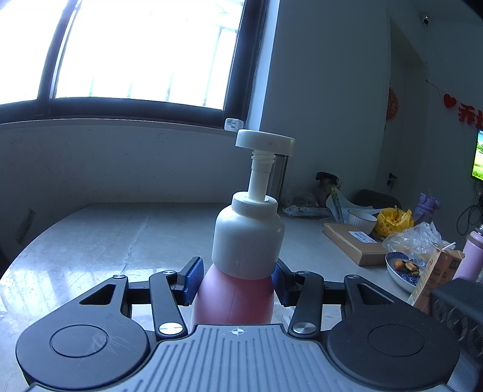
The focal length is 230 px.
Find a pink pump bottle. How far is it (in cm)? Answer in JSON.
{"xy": [235, 292], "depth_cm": 11.3}
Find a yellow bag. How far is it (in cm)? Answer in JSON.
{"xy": [391, 219], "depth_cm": 65.2}
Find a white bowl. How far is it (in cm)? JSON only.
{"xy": [363, 221], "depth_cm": 67.7}
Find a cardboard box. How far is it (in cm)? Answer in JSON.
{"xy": [358, 245], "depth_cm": 53.8}
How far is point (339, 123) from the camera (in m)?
0.89
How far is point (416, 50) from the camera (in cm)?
103.4
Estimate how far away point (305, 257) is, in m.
0.52
